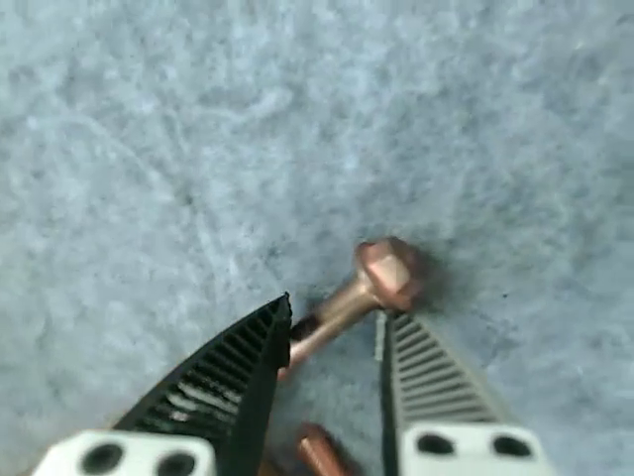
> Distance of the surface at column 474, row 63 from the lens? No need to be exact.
10 centimetres
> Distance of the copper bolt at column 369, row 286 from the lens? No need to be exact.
11 centimetres
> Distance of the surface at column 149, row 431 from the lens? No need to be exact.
8 centimetres
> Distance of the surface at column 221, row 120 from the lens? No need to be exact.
11 centimetres
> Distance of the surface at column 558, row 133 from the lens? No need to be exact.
10 centimetres
